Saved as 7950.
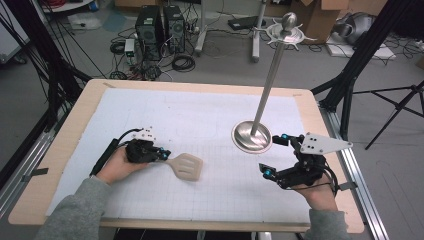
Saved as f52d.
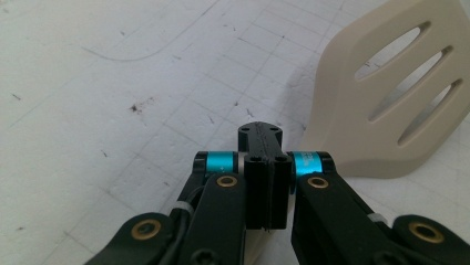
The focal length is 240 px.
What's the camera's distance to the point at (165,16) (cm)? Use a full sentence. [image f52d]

The range from the camera to the point at (165,16) is 16.0 cm.

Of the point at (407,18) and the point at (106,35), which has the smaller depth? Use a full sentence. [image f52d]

Of the point at (106,35) and the point at (407,18), the one nearer the lens is the point at (407,18).

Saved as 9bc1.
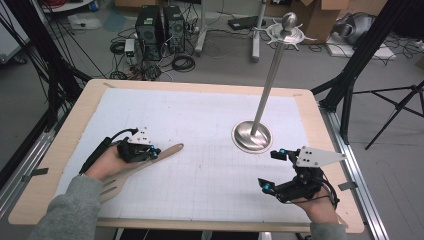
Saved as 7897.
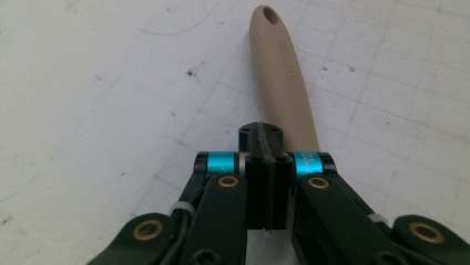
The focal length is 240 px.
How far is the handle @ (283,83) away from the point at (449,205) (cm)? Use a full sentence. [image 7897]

The distance from the handle @ (283,83) to the point at (449,205) is 8.4 cm.

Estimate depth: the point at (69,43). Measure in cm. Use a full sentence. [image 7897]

The distance from the camera to the point at (69,43) is 15.9 cm.

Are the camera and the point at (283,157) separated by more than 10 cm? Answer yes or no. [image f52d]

No

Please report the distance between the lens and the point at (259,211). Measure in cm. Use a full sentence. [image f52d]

The range from the camera to the point at (259,211) is 7.6 cm.

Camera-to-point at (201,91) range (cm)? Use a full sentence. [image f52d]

The point at (201,91) lies at roughly 13.3 cm from the camera.

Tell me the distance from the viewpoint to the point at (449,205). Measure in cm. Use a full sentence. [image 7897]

The estimated depth of the point at (449,205) from the camera is 9.7 cm.

